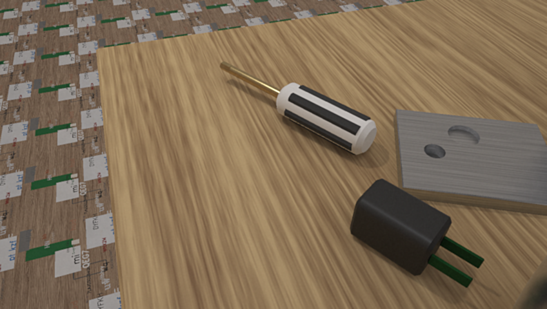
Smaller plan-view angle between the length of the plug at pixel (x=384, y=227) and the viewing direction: 50 degrees
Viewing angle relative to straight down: 46 degrees
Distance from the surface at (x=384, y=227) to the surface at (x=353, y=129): 6.9cm
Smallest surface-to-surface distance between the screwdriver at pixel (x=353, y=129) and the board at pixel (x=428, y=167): 1.4cm
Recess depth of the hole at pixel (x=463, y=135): 0.3cm
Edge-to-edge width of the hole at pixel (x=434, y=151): 1.2cm
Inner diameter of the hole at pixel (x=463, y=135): 1.9cm
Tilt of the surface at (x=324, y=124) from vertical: 23 degrees
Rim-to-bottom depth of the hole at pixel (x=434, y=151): 0.7cm
